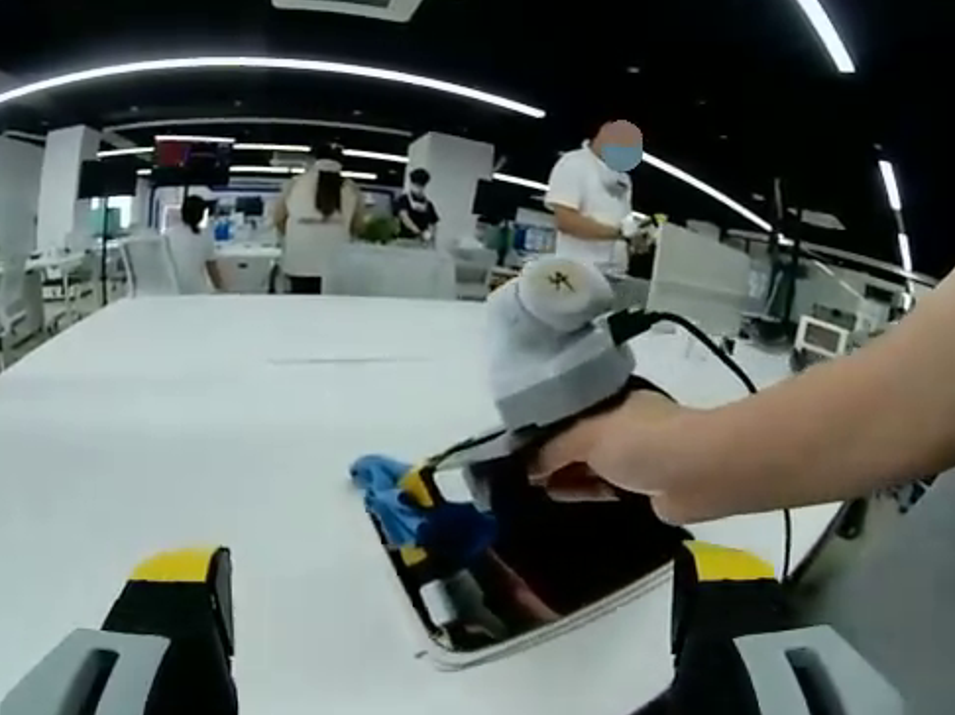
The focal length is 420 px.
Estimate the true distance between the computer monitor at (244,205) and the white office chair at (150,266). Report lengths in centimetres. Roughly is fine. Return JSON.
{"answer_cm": 430}

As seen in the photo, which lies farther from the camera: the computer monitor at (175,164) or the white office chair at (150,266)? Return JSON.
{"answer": "computer monitor"}

